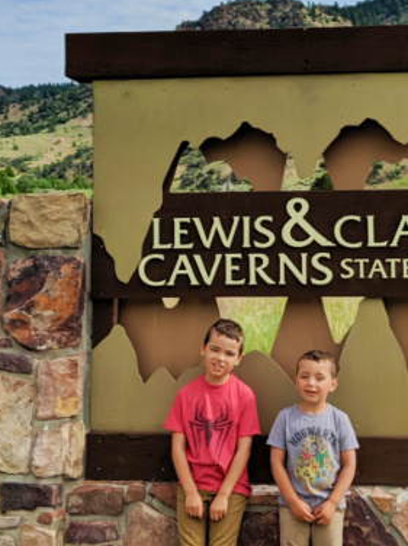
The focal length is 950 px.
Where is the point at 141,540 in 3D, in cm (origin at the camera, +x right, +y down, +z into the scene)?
(-25, 110, 412)

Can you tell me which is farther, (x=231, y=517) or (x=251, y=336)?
(x=251, y=336)

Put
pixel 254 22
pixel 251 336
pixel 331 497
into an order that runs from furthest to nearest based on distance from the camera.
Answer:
pixel 254 22, pixel 251 336, pixel 331 497

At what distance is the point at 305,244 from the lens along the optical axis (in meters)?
3.92

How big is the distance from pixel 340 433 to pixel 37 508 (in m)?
1.31

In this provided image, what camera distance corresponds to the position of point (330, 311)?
10435mm

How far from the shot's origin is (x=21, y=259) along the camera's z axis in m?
4.12

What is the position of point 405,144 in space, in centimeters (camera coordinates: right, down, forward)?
(84, -54, 389)

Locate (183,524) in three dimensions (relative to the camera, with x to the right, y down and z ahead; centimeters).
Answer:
(-7, 99, 393)

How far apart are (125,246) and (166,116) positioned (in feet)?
1.89

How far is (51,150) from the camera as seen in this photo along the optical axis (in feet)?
249

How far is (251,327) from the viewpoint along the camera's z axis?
870 centimetres

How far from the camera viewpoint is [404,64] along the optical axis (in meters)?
3.80

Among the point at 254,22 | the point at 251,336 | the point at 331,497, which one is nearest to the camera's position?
the point at 331,497

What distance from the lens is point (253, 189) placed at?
4010 millimetres

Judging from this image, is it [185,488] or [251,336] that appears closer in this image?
[185,488]

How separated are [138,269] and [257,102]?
2.85 ft

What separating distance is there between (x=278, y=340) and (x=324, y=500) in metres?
0.69

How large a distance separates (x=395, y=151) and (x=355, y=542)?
160 centimetres

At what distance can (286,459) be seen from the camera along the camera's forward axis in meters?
3.86

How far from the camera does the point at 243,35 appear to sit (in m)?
3.91

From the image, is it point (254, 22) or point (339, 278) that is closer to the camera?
point (339, 278)

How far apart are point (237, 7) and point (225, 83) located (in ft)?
237
